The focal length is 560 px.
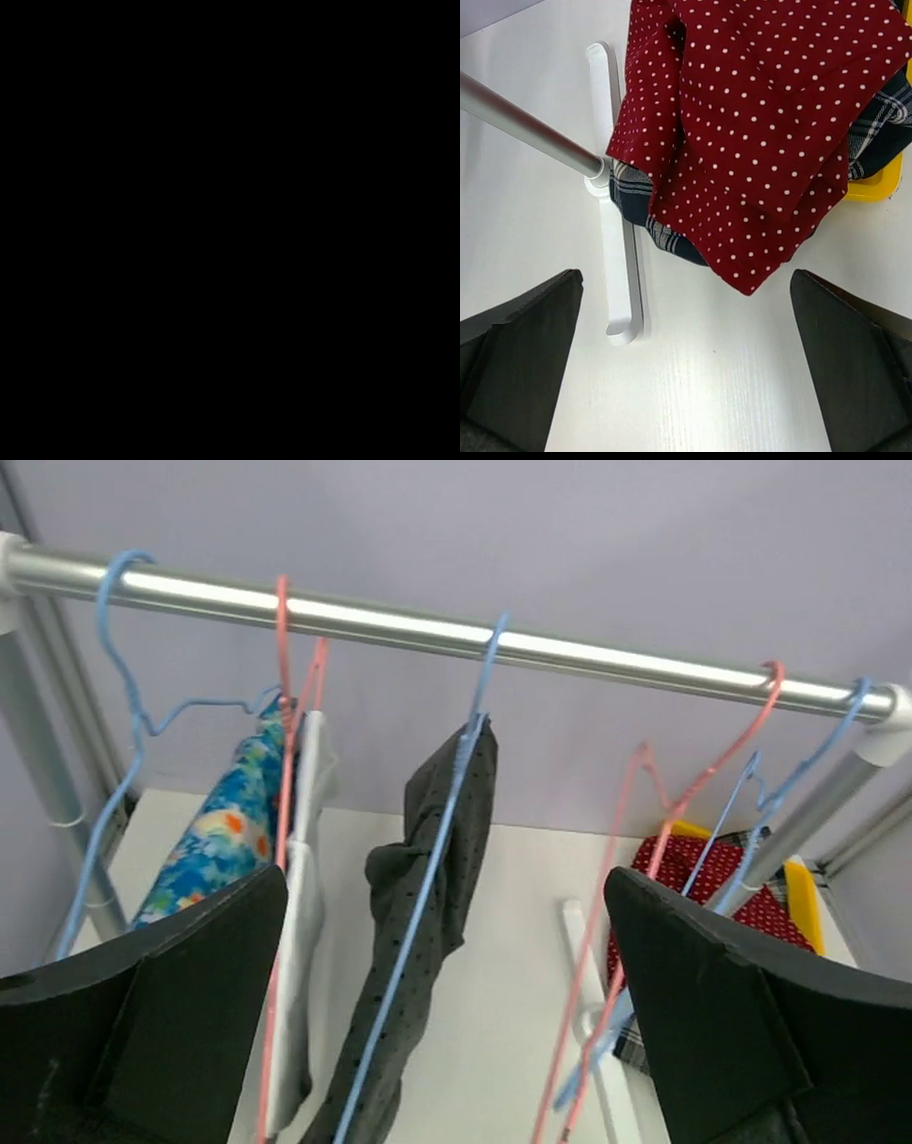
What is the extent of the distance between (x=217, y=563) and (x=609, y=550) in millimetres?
391

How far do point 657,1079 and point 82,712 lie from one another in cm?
76.5

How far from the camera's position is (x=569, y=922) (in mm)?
781

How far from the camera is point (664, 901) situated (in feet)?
0.378

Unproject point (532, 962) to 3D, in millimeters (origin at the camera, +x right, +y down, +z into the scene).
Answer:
(102, 210, 752)

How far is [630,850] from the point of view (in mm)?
918

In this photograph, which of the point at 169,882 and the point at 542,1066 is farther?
the point at 542,1066

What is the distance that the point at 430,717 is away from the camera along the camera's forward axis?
722mm

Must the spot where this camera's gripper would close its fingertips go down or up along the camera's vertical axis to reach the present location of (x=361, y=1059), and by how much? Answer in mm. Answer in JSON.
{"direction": "down", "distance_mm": 117}

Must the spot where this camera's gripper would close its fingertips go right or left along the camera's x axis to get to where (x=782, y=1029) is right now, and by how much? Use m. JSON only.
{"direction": "right", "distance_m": 0.044}

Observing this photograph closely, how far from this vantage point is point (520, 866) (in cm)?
85.4

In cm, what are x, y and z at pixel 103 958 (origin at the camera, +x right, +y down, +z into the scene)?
(-5.5, 2.3, 8.5)

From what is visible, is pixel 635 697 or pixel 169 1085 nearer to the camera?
pixel 169 1085

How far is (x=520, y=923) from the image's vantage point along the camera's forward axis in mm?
787

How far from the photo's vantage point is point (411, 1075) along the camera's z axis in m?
0.630

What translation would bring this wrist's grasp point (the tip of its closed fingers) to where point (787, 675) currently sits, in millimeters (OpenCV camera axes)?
(173, -88, 137)

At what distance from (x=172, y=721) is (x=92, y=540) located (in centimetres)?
24.1

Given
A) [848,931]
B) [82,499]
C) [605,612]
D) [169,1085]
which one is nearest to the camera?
[169,1085]

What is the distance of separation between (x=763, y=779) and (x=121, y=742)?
904 millimetres

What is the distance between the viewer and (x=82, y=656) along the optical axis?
63.2 centimetres

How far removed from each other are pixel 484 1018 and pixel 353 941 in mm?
196

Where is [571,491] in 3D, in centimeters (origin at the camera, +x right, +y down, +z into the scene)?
(10.5, -29.3, 50.9)

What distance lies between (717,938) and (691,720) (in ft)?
2.327

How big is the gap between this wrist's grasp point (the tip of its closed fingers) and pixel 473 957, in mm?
619

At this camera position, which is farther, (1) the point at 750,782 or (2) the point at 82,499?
(1) the point at 750,782

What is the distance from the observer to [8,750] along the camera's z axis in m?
0.560

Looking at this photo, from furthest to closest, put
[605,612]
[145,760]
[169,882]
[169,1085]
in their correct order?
1. [145,760]
2. [605,612]
3. [169,882]
4. [169,1085]
